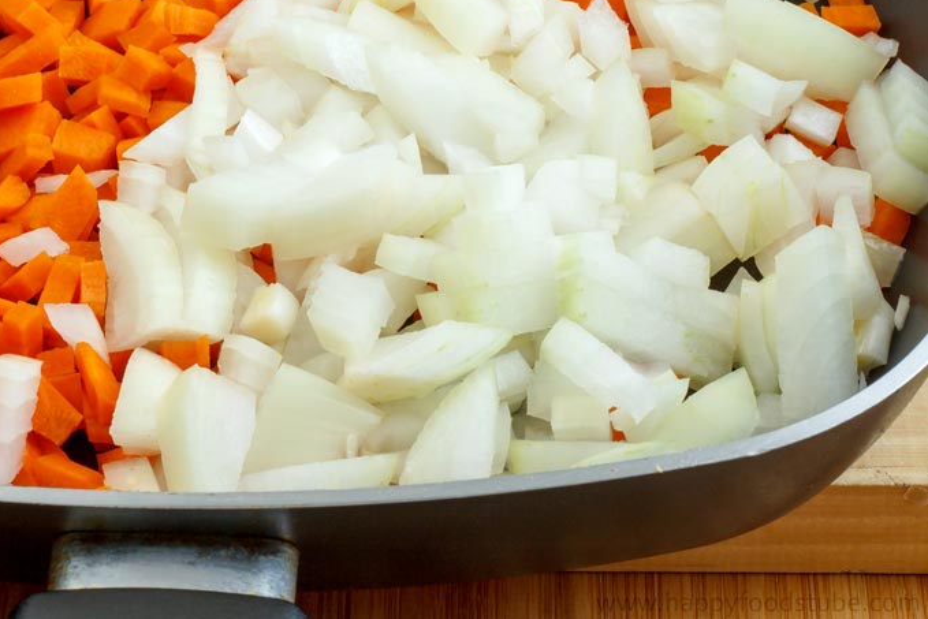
what is distance of the pile of chopped onion at 509,222 to the camera
a) 33.2 centimeters
b) 15.7 centimeters
-> a
what depth is the white onion piece at 813,324 at
a) 32.2 centimeters
b) 19.8 centimeters
-> a
What distance is the spot at pixel 403,2 from the camera at?
a) 37.3 centimeters
b) 53.7 centimeters
c) 77.3 centimeters
-> a
